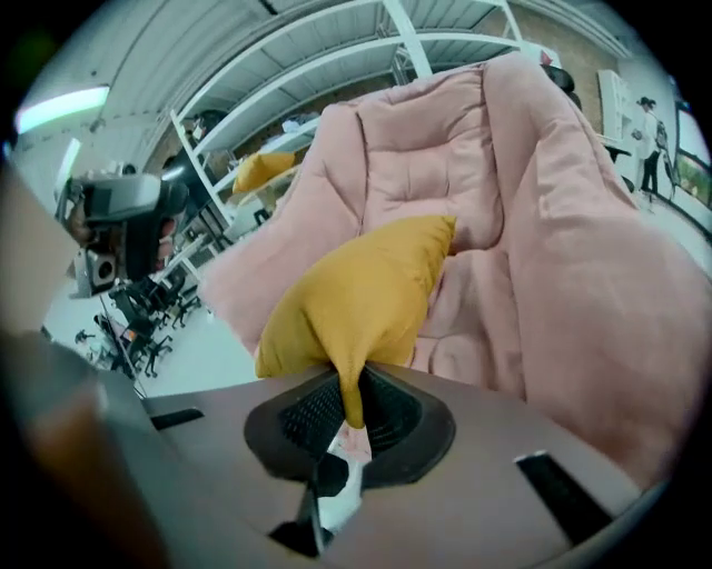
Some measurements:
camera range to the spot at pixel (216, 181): 128.5 centimeters
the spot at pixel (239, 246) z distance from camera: 28.6 centimeters
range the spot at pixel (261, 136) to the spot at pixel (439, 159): 211.4 centimeters
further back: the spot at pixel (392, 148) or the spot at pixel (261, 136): the spot at pixel (261, 136)
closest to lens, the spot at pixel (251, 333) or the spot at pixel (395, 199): the spot at pixel (251, 333)
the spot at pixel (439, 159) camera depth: 34.6 centimeters
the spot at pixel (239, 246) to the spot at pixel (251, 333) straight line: 17.0 centimeters
